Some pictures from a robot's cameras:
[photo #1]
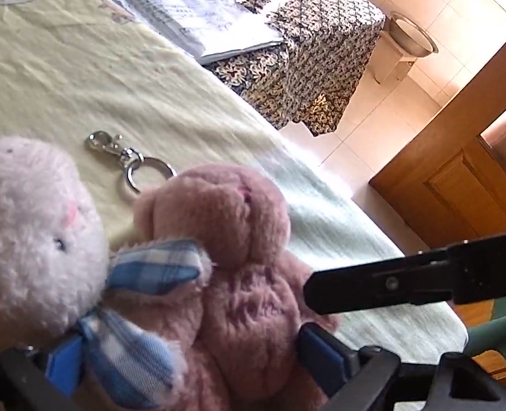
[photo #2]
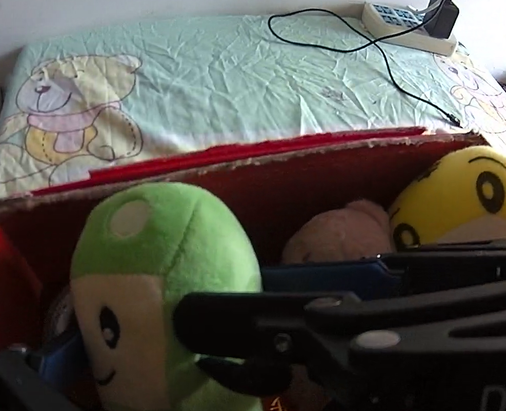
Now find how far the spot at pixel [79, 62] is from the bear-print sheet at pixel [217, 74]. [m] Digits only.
0.174
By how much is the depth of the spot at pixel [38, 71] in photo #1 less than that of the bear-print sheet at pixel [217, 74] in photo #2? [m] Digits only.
0.212
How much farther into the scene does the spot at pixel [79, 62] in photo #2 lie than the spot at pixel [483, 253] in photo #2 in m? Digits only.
0.304
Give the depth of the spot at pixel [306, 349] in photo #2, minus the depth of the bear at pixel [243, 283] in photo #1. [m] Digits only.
-0.065
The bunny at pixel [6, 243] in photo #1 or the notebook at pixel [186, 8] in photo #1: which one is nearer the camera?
bunny
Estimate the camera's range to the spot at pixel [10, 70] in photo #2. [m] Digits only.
0.469
